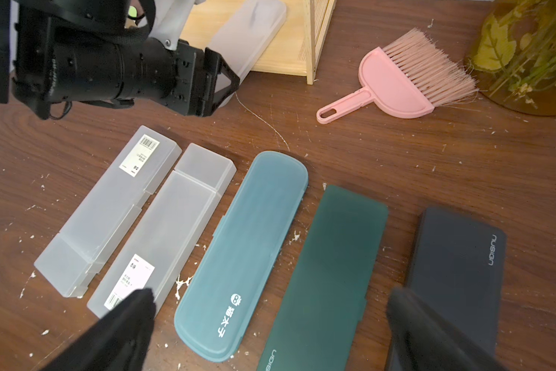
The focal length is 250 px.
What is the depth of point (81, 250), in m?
0.322
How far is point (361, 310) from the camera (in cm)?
23.7
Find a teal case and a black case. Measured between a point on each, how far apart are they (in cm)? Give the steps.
Teal case: at (218, 304), depth ≈ 26.7 cm
Black case: at (458, 255), depth ≈ 23.9 cm
Gap in the image plane ≈ 23.9 cm
Depth gap = 26.7 - 23.9 = 2.8 cm
Total distance = √(gap in the image plane² + depth gap²) = √(23.9² + 2.8²) = 24.1 cm
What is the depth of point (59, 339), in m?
0.301
